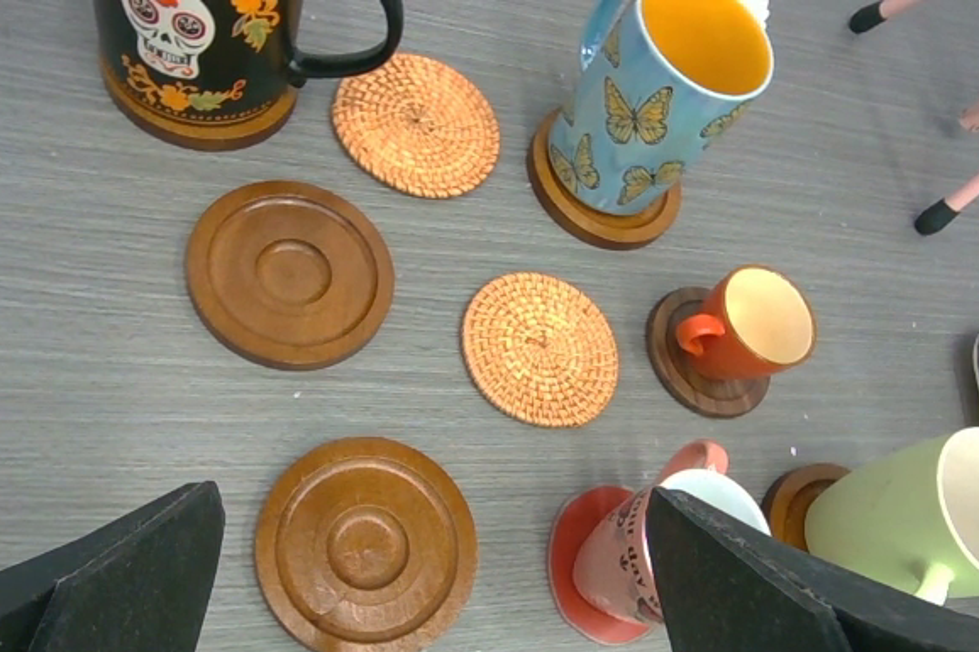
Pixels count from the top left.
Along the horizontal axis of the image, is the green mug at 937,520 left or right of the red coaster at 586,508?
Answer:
right
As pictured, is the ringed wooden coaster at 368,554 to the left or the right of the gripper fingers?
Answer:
left
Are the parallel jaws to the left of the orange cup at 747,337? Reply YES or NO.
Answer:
YES
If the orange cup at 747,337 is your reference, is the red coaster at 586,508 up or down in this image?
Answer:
down
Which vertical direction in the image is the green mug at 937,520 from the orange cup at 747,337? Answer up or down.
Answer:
down
